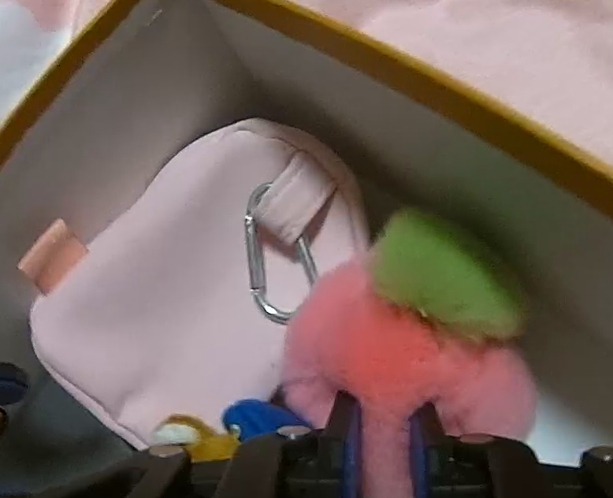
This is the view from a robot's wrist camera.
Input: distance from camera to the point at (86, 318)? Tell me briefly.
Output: Looks like 191 mm.
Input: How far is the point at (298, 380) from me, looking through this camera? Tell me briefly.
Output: It's about 149 mm away.
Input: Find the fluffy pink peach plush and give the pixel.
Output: (420, 338)
